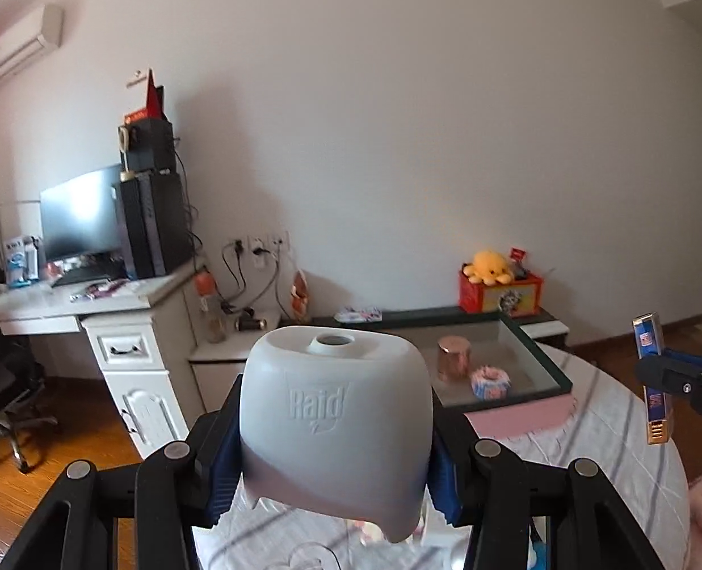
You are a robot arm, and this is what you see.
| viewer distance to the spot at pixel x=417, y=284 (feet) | 5.0 |
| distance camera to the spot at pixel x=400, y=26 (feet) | 3.9 |
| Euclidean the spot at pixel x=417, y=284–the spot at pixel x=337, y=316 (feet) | 1.3 |
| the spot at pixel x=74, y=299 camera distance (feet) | 3.1 |
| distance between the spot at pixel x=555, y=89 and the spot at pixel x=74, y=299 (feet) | 7.4 |
